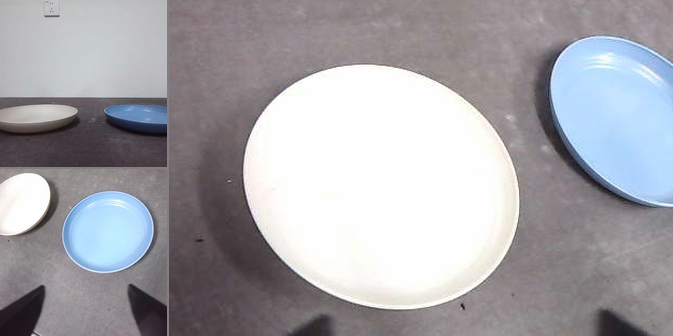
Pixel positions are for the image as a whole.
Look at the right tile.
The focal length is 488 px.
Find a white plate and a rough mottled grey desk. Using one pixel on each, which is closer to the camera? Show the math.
White plate: at (383, 188), depth ≈ 38.1 cm
Rough mottled grey desk: at (438, 4), depth ≈ 49.1 cm
Compare the depths: 38.1 < 49.1
Answer: white plate
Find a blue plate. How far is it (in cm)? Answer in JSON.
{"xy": [636, 121], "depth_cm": 50.9}
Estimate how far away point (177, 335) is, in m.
0.292
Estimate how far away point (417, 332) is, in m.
0.343
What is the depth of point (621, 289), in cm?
41.6
